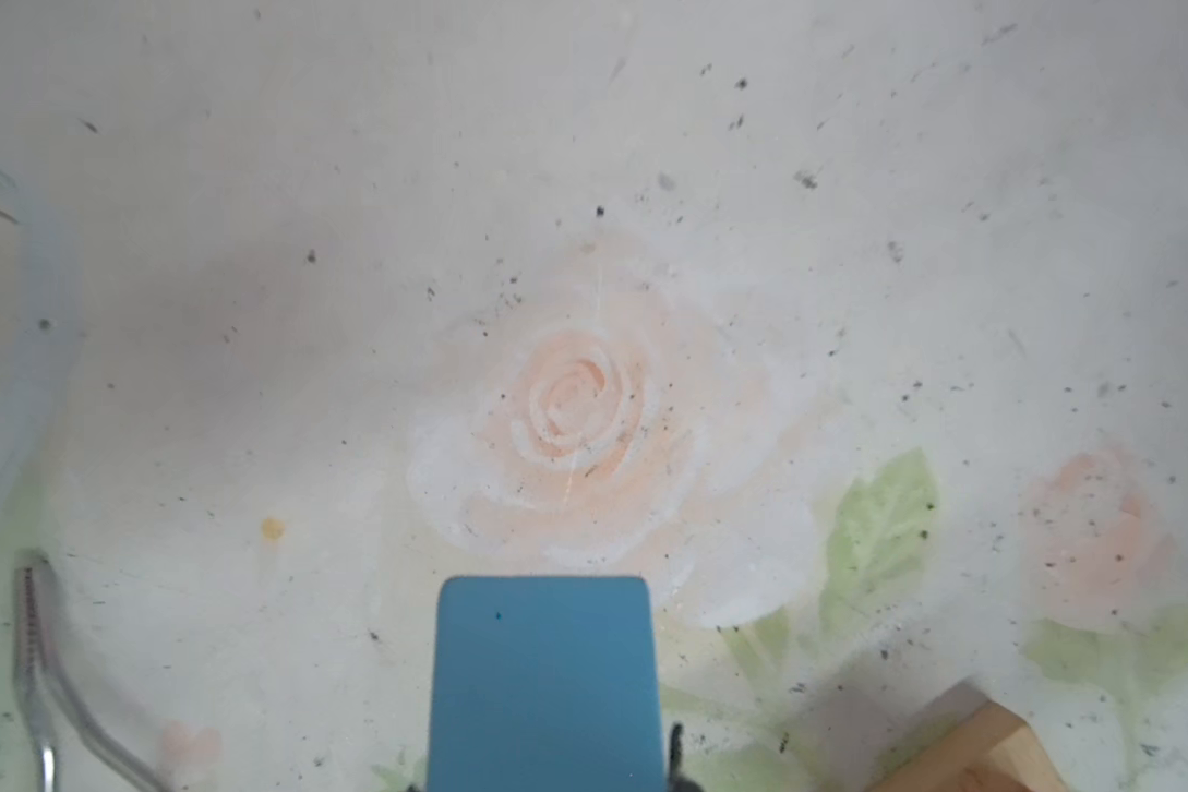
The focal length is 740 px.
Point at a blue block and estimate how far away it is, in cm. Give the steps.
Position in the image: (547, 756)
Edges: (429, 768), (664, 762)
Size in the image = √((664 - 429)² + (768 - 762)²) = 235 px
Real size ≈ 2.8 cm
Distance = focal length × real size / size in the image = 740 × 2.8 / 235 = 8.8 cm
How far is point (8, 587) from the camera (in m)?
0.197
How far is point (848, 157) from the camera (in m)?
0.204
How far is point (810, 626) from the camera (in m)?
0.205
